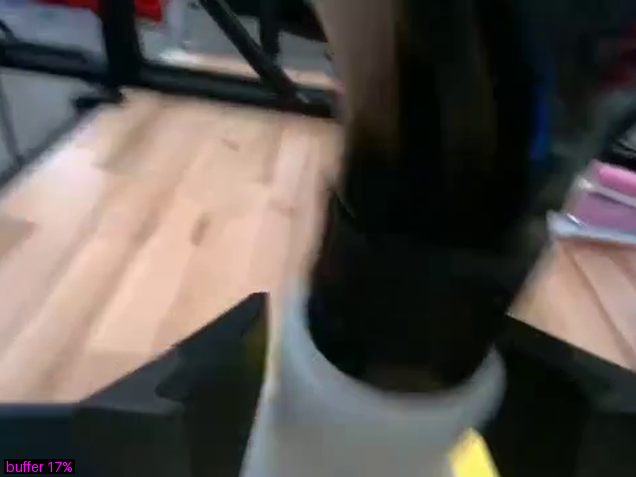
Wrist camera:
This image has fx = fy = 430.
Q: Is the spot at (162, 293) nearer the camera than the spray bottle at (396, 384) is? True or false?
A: False.
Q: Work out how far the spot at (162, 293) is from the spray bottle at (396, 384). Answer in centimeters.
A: 27.1
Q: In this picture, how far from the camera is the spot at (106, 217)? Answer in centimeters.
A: 36.9
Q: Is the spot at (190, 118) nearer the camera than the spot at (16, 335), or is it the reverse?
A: spot at (16, 335)
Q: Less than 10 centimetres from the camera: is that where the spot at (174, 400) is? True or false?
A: True.
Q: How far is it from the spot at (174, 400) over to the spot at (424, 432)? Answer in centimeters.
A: 4.3
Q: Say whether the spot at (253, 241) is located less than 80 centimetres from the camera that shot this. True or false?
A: True.
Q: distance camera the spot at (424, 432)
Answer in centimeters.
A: 7.3
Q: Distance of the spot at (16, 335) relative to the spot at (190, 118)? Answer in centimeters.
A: 34.6
